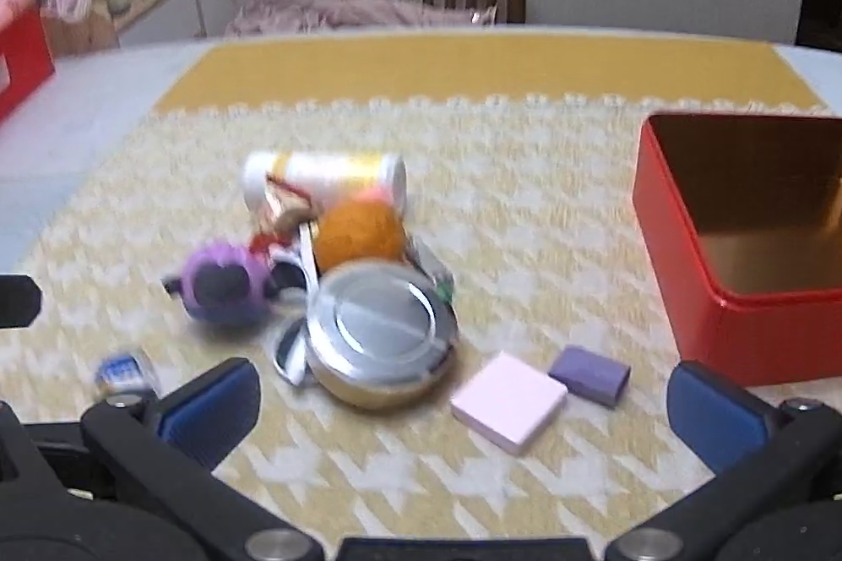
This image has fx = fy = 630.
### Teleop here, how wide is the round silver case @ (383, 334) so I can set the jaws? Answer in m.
0.08

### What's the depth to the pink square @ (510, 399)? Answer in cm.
29

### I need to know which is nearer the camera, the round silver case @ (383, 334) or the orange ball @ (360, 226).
round silver case

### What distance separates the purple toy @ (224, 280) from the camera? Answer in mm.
320

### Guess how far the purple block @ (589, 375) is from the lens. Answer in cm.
30

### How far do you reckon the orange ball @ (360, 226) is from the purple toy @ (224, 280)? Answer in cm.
8

